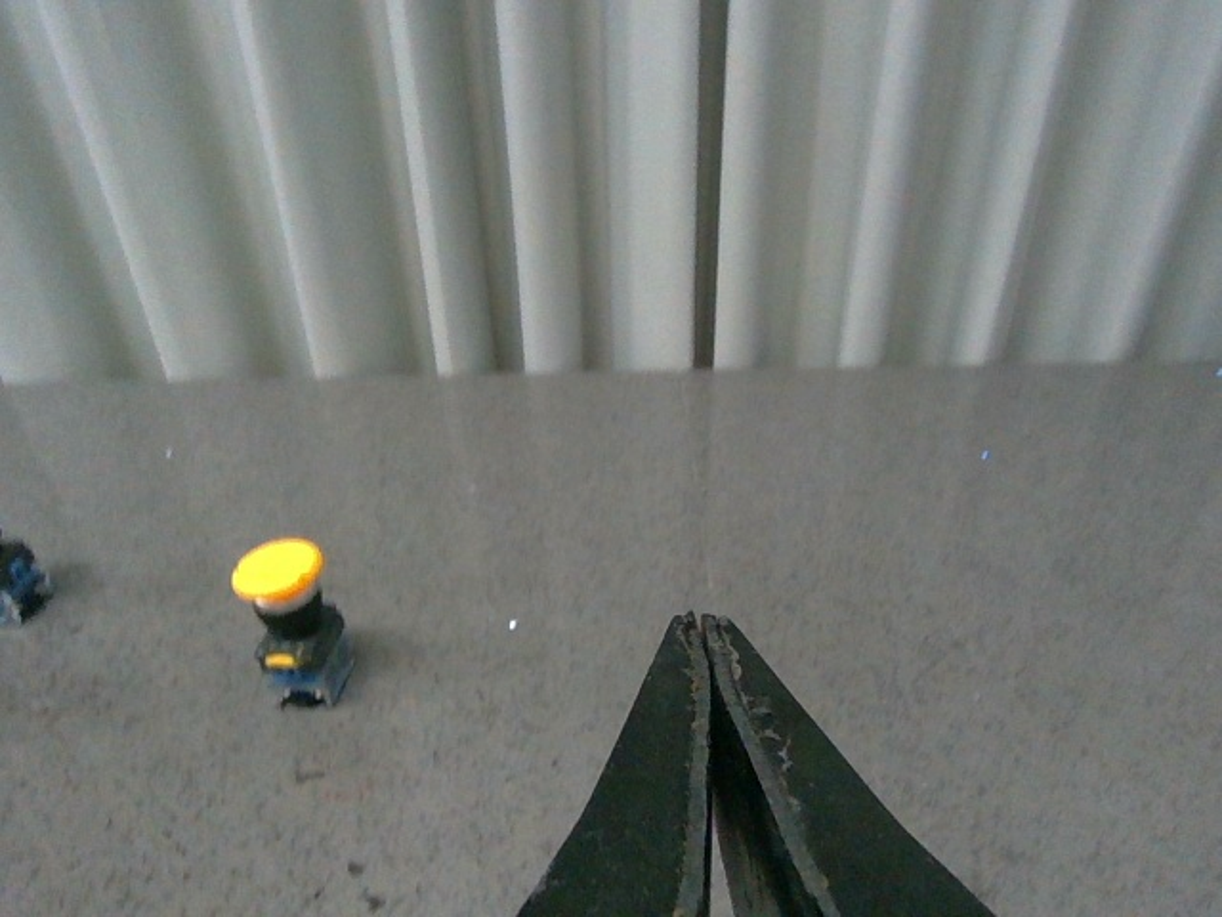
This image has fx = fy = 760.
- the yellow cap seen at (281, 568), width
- 0.038 metres
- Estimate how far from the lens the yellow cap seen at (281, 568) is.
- 0.336 metres
